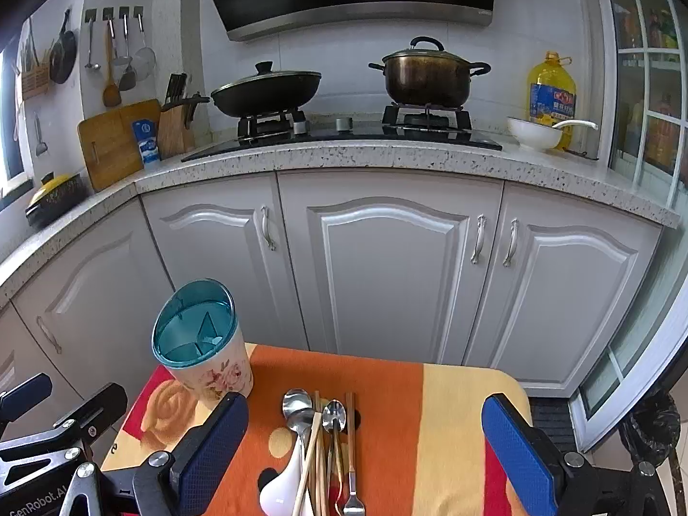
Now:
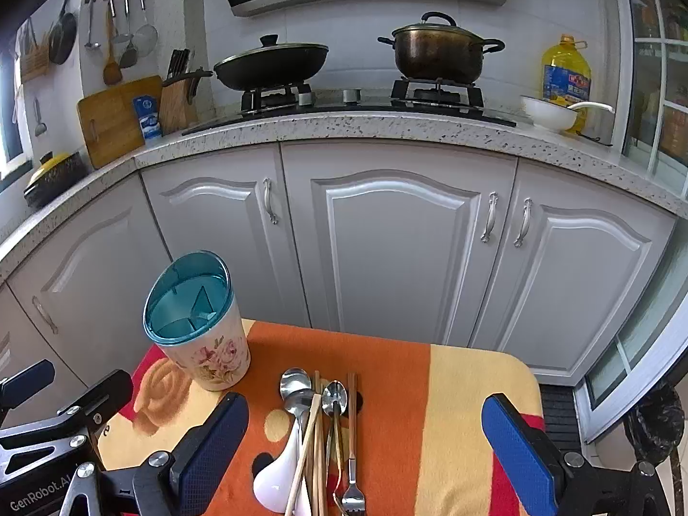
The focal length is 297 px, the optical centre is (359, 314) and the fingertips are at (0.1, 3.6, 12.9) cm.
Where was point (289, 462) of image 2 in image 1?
[293, 477]
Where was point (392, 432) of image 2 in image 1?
[389, 447]
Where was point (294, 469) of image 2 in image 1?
[298, 482]
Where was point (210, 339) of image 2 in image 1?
[216, 362]
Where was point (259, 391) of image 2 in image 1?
[262, 410]
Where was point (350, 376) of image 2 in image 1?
[348, 395]
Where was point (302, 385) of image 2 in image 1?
[303, 404]
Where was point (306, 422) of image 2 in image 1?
[308, 439]
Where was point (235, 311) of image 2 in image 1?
[239, 336]
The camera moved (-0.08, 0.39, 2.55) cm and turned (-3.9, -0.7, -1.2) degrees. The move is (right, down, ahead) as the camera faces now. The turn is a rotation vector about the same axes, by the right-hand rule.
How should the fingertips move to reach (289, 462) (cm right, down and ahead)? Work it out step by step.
Match in image 1: (293, 477)
Lens distortion: too large to triangulate
Depth by eye ≈ 28.0 cm
Right of the camera ≈ -7.4 cm
Down from the camera ≈ 15.7 cm
From the fingertips = (right, down, depth) − fingertips = (-7.4, 15.7, 28.0) − (0.1, 3.6, 12.9) = (-7.5, 12.1, 15.1) cm
Between the fingers? no
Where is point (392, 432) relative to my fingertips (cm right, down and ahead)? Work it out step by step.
Match in image 1: (389, 447)
Lens distortion: small
Without the rotation = (389, 447) rotated by (3.9, 0.7, 1.2) degrees = (389, 424)
Shift in y = 424 − 432 = -8 px, too small to triangulate
Depth by eye ≈ 31.3 cm
Right of the camera ≈ 3.7 cm
Down from the camera ≈ 13.2 cm
From the fingertips = (right, down, depth) − fingertips = (3.7, 13.2, 31.3) − (0.1, 3.6, 12.9) = (3.6, 9.6, 18.4) cm
Between the fingers? no
